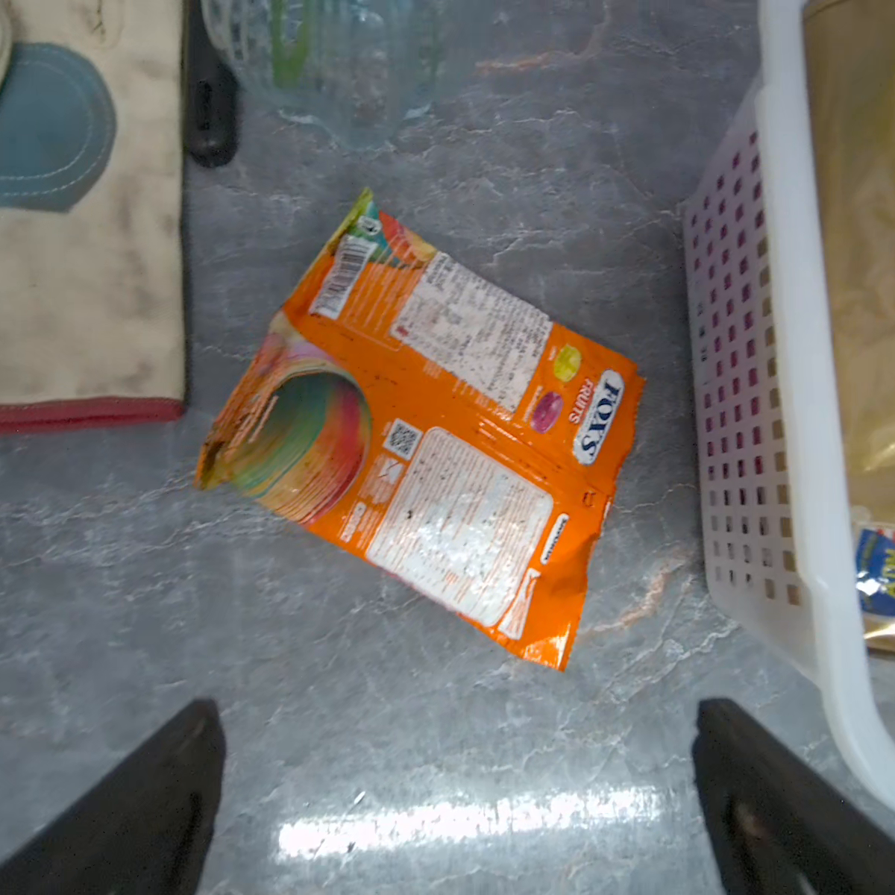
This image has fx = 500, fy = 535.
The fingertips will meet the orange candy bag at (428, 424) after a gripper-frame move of 10 millimetres left, 3 millimetres up and 120 millimetres forward.
